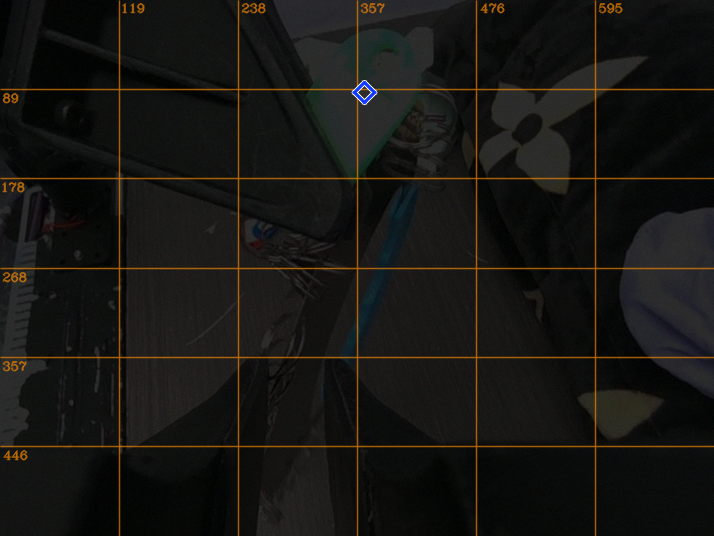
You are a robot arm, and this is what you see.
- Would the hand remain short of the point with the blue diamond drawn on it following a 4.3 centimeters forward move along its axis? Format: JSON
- {"result": false}
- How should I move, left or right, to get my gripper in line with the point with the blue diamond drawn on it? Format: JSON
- {"result": "right"}
